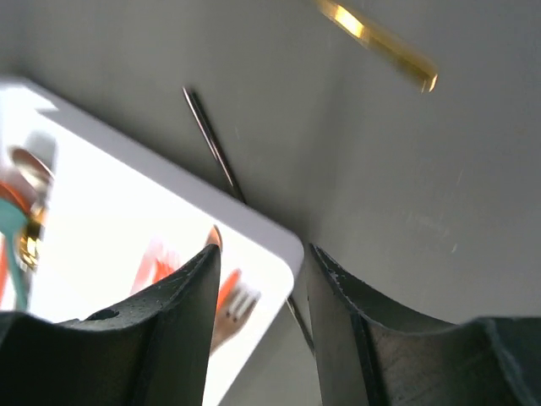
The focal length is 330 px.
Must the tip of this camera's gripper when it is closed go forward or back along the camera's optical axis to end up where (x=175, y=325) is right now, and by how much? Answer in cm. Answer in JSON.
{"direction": "back", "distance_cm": 7.3}

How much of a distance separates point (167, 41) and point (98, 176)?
113 millimetres

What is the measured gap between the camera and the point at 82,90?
243 mm

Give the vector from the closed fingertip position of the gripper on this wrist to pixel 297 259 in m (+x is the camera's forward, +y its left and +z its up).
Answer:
(0.062, -0.021, -0.014)

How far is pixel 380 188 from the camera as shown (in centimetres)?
21.1

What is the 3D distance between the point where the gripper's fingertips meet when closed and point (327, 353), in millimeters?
61

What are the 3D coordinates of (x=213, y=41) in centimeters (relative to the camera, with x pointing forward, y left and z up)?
(20.9, 3.6, 10.5)

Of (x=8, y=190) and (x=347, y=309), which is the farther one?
(x=8, y=190)

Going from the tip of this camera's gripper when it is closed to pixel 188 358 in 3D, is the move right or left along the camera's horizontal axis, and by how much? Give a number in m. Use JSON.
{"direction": "left", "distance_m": 0.018}

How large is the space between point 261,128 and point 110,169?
12.0 centimetres

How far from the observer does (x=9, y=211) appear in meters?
0.28

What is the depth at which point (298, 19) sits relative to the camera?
7.60 inches

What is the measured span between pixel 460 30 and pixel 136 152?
206mm

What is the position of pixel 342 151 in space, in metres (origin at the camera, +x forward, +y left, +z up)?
(0.210, -0.046, 0.034)

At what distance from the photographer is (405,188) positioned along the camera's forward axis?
0.21 metres

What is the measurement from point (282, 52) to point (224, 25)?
41 mm

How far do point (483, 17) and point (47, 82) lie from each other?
0.954ft

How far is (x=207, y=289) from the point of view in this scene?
0.375 ft

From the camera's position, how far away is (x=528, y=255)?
0.20 meters

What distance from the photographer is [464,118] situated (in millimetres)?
188

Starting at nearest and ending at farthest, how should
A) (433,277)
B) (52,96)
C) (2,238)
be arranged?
(433,277), (52,96), (2,238)

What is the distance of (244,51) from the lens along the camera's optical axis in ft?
0.68

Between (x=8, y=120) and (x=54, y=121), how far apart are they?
0.07 m

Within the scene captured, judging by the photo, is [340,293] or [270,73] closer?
[340,293]

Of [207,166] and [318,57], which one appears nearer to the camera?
[318,57]

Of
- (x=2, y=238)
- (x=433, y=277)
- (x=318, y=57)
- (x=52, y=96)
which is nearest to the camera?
(x=318, y=57)

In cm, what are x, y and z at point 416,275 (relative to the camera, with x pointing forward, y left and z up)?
(22.4, -9.9, -4.7)
